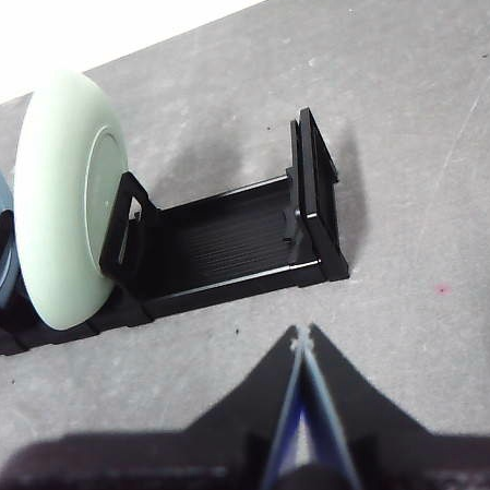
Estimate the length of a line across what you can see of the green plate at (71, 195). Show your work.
Real size: about 18.3 cm
Edge pixels: (52, 328), (82, 74)
Size in pixels = sqrt((82 - 52)^2 + (328 - 74)^2) = 256 px
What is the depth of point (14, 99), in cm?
81.2
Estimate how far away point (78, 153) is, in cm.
32.4
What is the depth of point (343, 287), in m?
0.379
